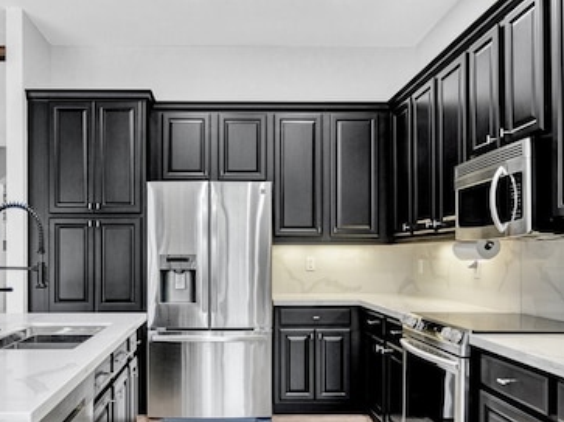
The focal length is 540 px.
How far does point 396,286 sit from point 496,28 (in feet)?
7.94

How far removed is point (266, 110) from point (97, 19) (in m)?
1.39

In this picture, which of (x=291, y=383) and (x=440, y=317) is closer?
(x=440, y=317)

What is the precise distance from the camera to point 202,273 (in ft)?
12.3

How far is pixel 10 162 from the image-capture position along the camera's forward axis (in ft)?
12.1

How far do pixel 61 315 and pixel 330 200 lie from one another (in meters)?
2.27

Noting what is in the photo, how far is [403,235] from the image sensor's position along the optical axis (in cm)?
403

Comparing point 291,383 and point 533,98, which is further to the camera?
point 291,383

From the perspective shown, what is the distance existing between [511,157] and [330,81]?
2.42m

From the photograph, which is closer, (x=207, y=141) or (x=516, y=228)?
(x=516, y=228)

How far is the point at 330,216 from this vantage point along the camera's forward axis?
14.0ft

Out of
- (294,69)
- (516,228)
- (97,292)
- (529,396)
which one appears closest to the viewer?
(529,396)

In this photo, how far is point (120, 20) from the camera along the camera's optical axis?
390 centimetres

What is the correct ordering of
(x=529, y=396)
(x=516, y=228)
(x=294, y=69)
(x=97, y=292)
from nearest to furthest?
(x=529, y=396), (x=516, y=228), (x=97, y=292), (x=294, y=69)

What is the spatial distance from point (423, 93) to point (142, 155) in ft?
6.36

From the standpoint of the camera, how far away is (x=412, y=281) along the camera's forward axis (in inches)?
182

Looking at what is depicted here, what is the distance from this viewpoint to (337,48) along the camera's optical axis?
462 centimetres

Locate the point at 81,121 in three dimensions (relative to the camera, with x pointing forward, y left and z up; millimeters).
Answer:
(3809, 1442, 641)

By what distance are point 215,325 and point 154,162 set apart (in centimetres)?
135

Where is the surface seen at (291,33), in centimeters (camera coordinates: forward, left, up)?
(428, -6, 135)

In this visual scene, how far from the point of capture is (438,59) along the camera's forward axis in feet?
11.0

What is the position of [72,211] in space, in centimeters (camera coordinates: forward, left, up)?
(375, 150, 0)

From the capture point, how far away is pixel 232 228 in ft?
12.5
